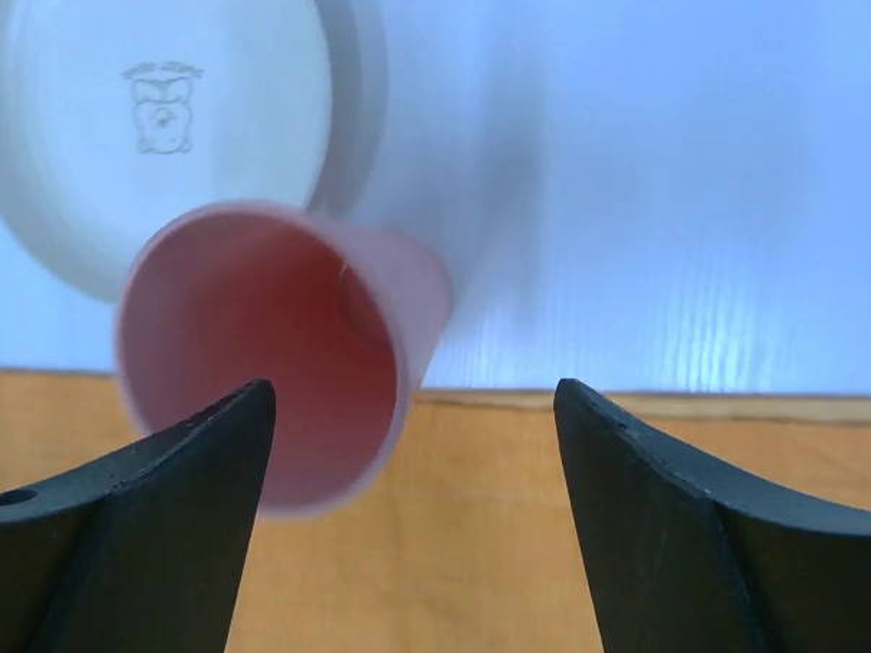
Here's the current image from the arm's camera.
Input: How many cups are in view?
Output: One cup
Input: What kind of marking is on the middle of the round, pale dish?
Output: A small printed animal-like drawing
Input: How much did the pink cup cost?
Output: The photo can't show what the pink cup cost.
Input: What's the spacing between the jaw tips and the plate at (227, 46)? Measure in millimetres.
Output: 215 mm
